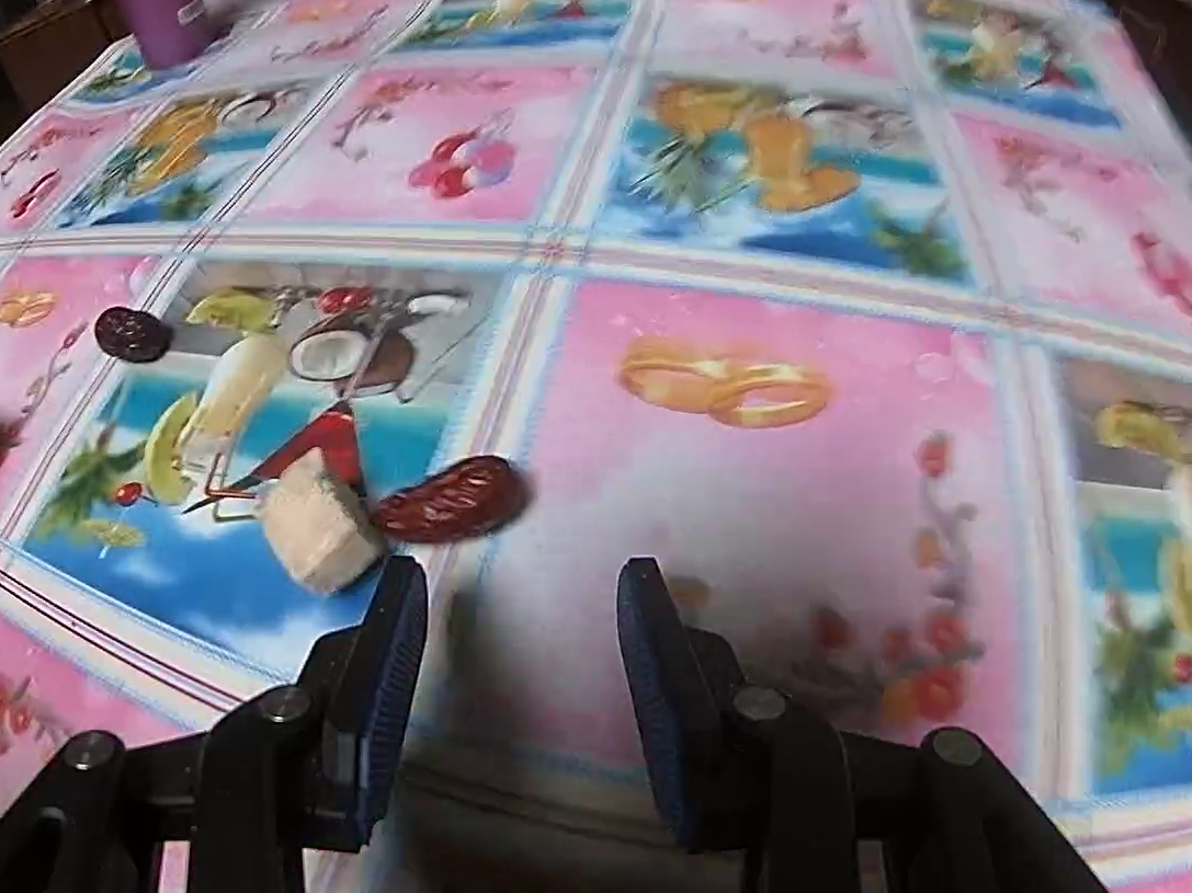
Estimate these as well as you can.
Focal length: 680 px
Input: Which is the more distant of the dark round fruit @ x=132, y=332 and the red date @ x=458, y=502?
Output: I'd go with the dark round fruit.
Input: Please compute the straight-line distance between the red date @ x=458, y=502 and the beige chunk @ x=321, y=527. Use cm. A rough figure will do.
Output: Around 3 cm, point to point.
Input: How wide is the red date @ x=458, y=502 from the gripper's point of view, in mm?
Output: 16 mm, roughly.
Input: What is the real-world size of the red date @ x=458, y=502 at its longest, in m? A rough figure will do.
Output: I make the red date @ x=458, y=502 about 0.03 m.
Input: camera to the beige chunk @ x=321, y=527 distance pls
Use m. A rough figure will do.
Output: 0.13 m.
